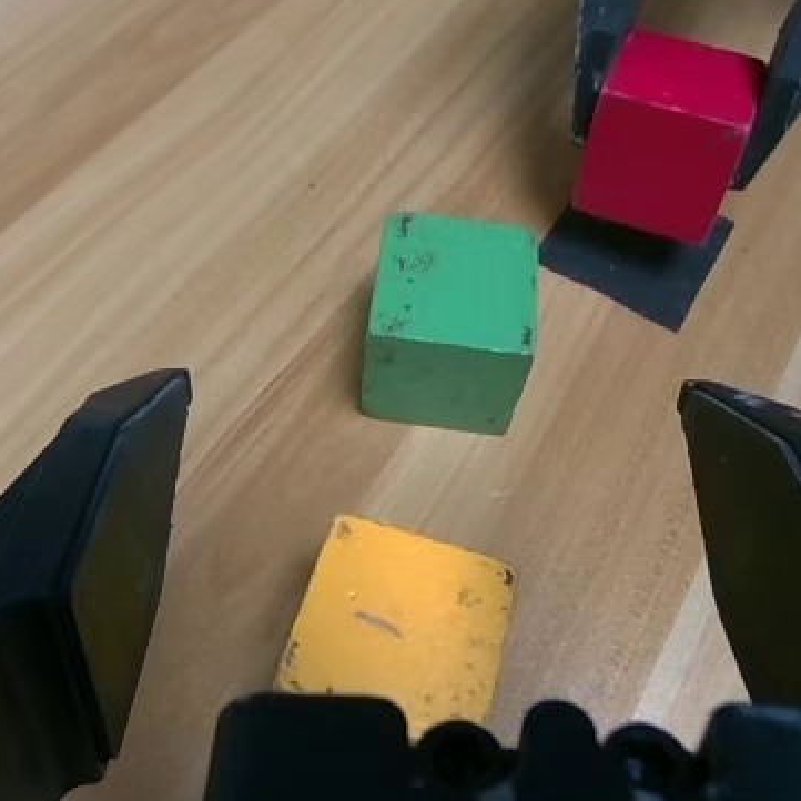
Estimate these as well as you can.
Query: If a vertical line is drawn on the image halfway between the red block at <677, 100> and the yellow block at <402, 622>, is the red block at <677, 100> to its right or left?
Result: Right.
Query: To avoid crossing, the arm entering from the image's right edge should take which object, the red block at <677, 100> or the green block at <451, 340>?
Result: The red block.
